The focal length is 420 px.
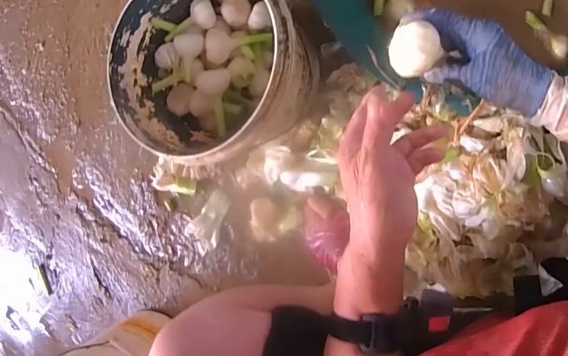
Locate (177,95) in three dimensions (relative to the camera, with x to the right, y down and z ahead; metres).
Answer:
(-0.163, -0.121, 0.608)

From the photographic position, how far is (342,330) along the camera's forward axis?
1.089ft

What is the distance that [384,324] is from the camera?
0.318 metres

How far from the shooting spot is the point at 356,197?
32.1 cm

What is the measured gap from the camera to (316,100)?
659 millimetres

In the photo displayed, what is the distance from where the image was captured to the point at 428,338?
1.064 ft

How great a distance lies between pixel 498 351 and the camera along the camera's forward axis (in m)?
0.249

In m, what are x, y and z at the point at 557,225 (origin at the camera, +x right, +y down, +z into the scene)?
(0.344, 0.063, 0.448)

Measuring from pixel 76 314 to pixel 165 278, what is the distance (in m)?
0.331

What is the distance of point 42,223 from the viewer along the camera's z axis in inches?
35.44

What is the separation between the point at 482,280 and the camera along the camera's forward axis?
0.530 meters

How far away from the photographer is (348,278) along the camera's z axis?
326 millimetres

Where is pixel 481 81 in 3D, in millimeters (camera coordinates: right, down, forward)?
(164, -82, 318)
